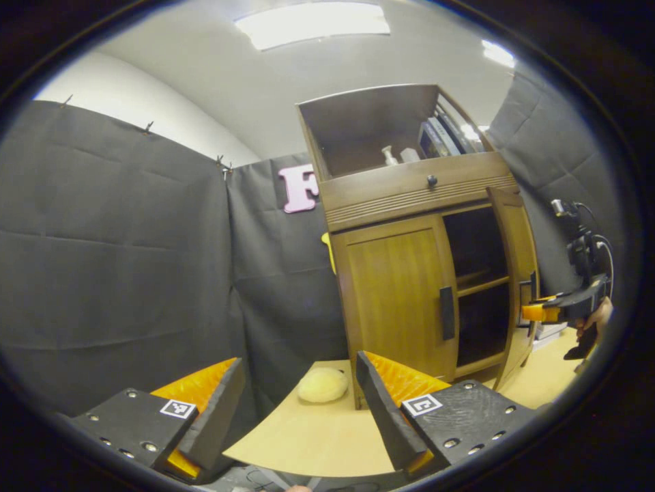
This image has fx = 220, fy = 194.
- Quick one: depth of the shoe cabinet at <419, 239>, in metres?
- 0.305 metres from the camera.
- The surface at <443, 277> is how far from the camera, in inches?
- Looks like 11.7 inches.
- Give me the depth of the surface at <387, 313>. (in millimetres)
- About 303 millimetres from the camera.
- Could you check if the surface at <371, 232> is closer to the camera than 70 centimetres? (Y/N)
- Y
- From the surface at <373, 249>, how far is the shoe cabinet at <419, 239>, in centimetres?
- approx 7.3 centimetres
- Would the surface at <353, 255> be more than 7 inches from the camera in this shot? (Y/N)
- Y
